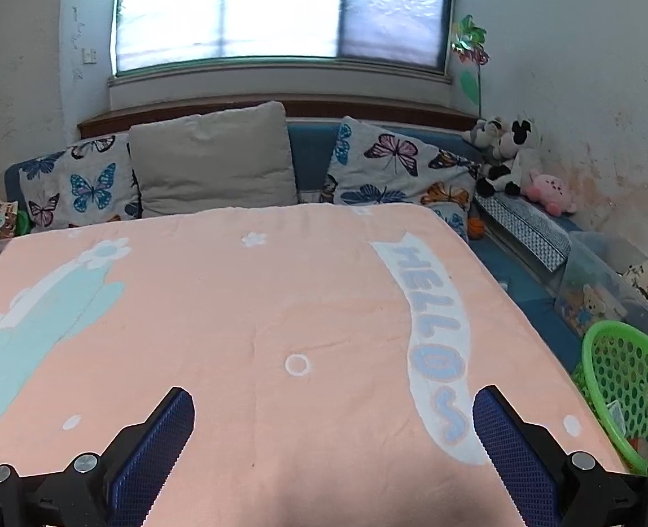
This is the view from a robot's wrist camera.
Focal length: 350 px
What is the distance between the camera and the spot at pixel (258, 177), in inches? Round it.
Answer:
47
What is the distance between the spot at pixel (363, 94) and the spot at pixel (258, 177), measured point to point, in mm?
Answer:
1079
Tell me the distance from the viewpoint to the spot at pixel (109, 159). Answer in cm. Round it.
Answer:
109
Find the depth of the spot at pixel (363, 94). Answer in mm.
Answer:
1876
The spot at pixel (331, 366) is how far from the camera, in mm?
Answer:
327
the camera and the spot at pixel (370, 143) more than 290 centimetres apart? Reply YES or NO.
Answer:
NO
